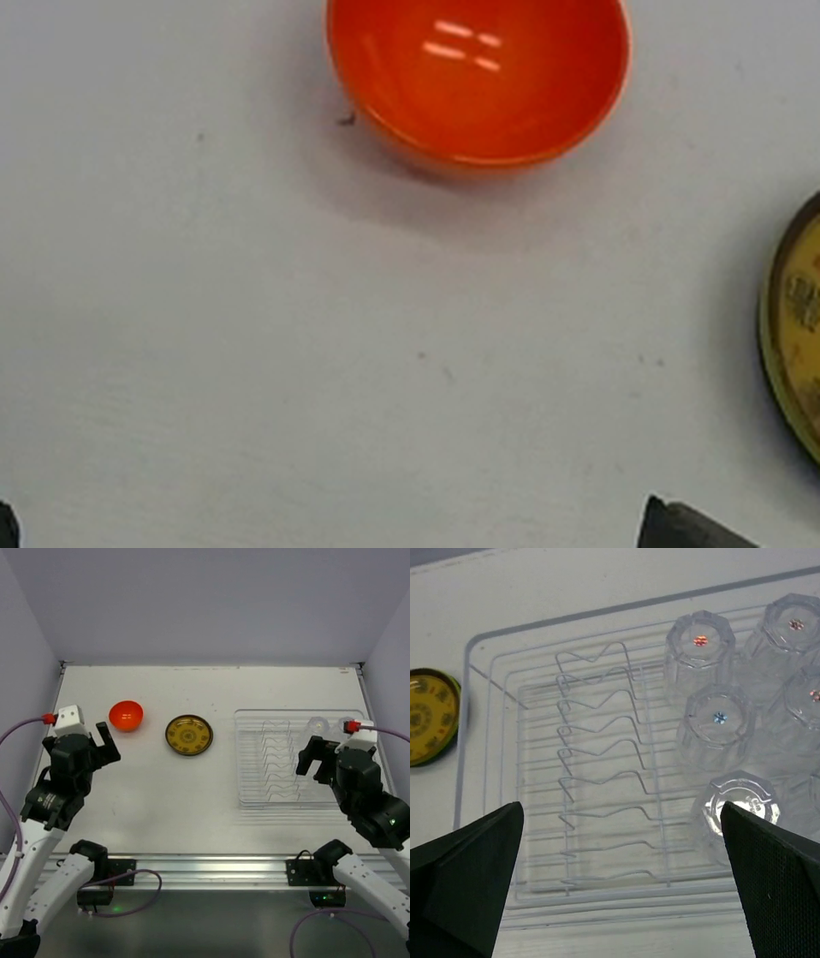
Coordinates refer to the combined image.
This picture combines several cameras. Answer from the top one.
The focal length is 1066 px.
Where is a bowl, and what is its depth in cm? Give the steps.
Pixel: (475, 31)
Edge pixels: (325, 35), (628, 35)
Size in the image = 628 − 325 = 303 px
Real size ≈ 11.3 cm
Distance from the camera = focal length × real size / size in the image = 1066 × 11.3 / 303 = 39.8 cm
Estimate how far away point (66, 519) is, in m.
0.37
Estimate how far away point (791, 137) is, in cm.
45.3
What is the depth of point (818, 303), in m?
0.41
